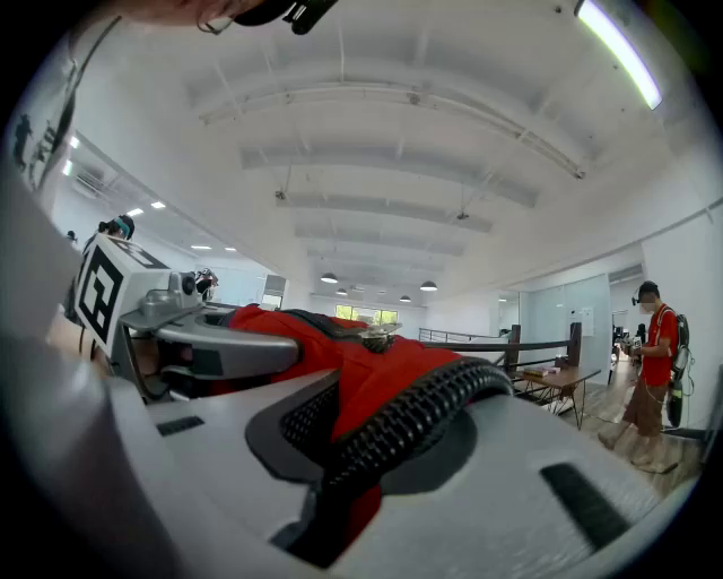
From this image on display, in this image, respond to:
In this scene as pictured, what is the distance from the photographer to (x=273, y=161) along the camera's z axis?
252.5cm

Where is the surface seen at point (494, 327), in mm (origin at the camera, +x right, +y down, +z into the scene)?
(3796, 1234, 4200)

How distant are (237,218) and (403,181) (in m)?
3.551

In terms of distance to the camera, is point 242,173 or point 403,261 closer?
point 242,173

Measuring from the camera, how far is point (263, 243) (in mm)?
4220

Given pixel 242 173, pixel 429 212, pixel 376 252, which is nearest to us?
pixel 242 173

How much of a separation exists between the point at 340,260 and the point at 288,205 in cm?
309.1

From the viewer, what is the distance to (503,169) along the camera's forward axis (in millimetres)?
2072

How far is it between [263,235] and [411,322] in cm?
700.7

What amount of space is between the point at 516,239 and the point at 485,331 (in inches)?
107.19

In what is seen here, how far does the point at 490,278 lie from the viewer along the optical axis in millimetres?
3942

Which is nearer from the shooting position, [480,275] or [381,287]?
[480,275]

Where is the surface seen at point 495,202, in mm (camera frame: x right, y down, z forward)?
(2828, -1757, 2935)

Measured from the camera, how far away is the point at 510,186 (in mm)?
2364

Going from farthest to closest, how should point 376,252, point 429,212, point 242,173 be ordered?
point 376,252 → point 429,212 → point 242,173

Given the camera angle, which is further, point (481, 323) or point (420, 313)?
point (420, 313)

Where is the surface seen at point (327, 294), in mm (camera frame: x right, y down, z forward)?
(-1684, 446, 7815)

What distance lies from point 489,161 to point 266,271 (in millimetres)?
7274

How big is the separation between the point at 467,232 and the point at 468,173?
223.5 centimetres

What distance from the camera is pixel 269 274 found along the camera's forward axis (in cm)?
618.7

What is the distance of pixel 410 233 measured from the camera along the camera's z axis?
16.205 ft

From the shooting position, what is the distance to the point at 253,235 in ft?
12.329

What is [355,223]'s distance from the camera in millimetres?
4782
